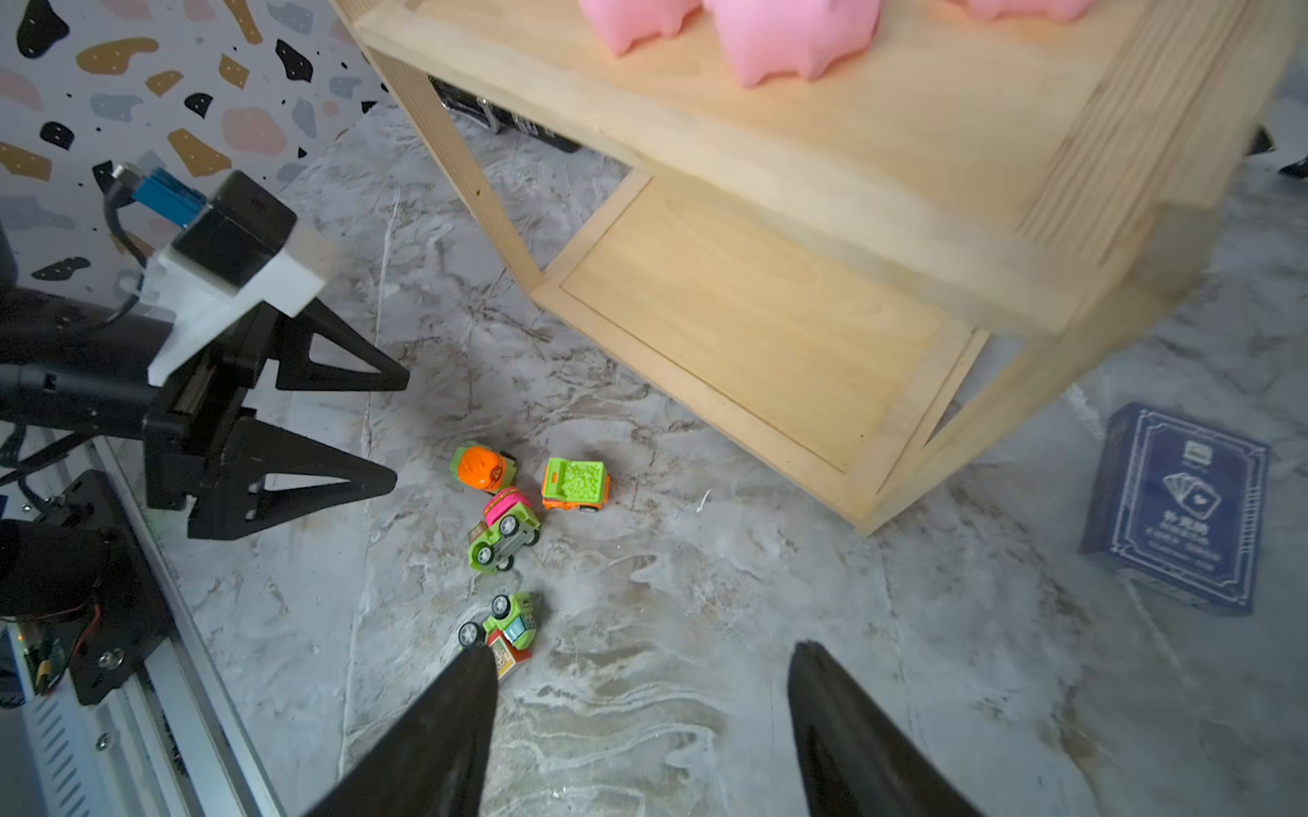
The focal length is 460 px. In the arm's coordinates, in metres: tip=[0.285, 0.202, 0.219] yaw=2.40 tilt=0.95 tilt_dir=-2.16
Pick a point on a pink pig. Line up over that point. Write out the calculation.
Pink pig: pixel (779, 35)
Where the gripper would land: (716, 661)
Error right in the picture ≈ 0.042 m
Error up in the picture ≈ 0.146 m
Picture right, in the arm's axes = (cos(yaw), sin(yaw)) = (cos(2.40), sin(2.40)) = (-0.737, 0.675)
Picture up, in the arm's axes = (-sin(yaw), cos(yaw)) = (-0.675, -0.737)
Move = error right × picture right + error up × picture up = 0.042 × (-0.737, 0.675) + 0.146 × (-0.675, -0.737) = (-0.130, -0.079) m
New position = tip + move = (0.285, 0.202) + (-0.130, -0.079) = (0.155, 0.123) m
Distance to move = √((-0.130)² + (-0.079)²) = 0.152 m
Lined up already (within 0.02 m)? 0.152 ≥ 0.02, so no
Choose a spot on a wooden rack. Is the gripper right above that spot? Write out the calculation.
Wooden rack: pixel (988, 182)
Where the gripper would land: (716, 661)
Error right in the picture ≈ 0.087 m
Error up in the picture ≈ 0.099 m
Picture right, in the arm's axes = (cos(yaw), sin(yaw)) = (cos(2.40), sin(2.40)) = (-0.737, 0.675)
Picture up, in the arm's axes = (-sin(yaw), cos(yaw)) = (-0.675, -0.737)
Move = error right × picture right + error up × picture up = 0.087 × (-0.737, 0.675) + 0.099 × (-0.675, -0.737) = (-0.131, -0.014) m
New position = tip + move = (0.285, 0.202) + (-0.131, -0.014) = (0.154, 0.188) m
Distance to move = √((-0.131)² + (-0.014)²) = 0.132 m
Lined up (within 0.02 m)? 0.132 ≥ 0.02, so no
